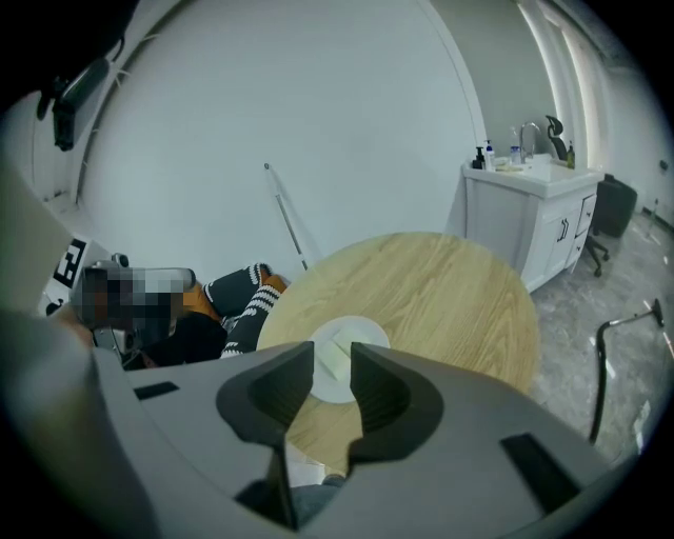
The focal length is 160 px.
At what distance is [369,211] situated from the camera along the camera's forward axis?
804 millimetres

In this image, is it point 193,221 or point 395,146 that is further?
point 193,221

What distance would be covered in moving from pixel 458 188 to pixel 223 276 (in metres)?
1.60

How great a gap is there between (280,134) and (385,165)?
0.52m

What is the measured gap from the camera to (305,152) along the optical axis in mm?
642

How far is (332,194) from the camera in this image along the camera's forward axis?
757 mm

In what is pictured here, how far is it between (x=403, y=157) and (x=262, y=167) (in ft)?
2.25

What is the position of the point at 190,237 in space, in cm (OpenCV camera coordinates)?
(-100.3, -19.6, 84.3)

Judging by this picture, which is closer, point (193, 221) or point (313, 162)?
point (313, 162)

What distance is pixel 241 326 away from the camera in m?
0.64

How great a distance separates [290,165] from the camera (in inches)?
26.56

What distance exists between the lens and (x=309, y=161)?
2.191 ft

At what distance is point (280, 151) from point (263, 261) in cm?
64.2

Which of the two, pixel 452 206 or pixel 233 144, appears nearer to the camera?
pixel 233 144

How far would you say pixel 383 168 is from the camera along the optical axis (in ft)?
2.25

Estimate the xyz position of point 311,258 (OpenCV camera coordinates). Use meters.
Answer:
(-0.165, -0.048, 0.958)

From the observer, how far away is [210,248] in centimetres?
89.2

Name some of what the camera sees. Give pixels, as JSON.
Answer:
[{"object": "white sink cabinet", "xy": [527, 211]}, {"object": "plate", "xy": [334, 390]}, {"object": "table", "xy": [441, 304]}]
